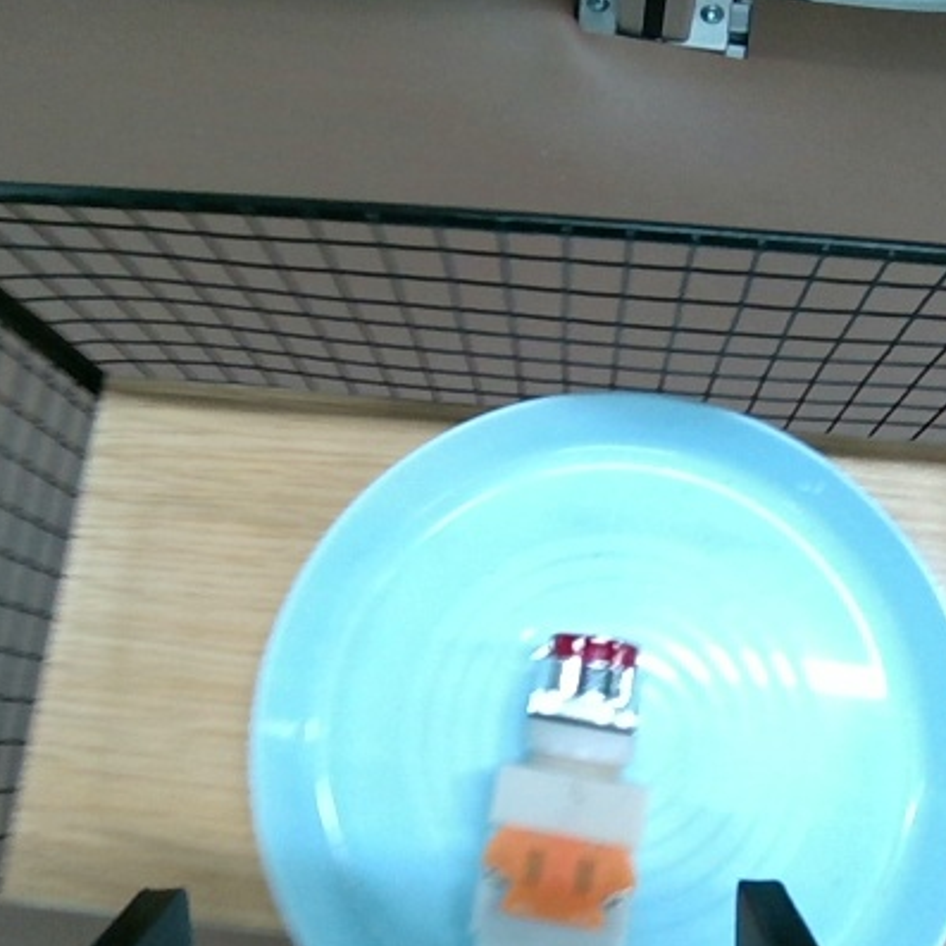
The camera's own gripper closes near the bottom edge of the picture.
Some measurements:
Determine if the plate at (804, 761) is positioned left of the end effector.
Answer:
no
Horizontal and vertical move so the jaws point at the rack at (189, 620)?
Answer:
left 3.4 inches, up 1.4 inches
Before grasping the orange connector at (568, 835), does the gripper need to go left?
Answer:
no
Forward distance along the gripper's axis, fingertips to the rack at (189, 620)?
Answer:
4.0 inches
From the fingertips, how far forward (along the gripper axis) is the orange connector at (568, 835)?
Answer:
2.0 inches
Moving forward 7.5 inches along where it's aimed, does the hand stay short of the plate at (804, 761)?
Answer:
no
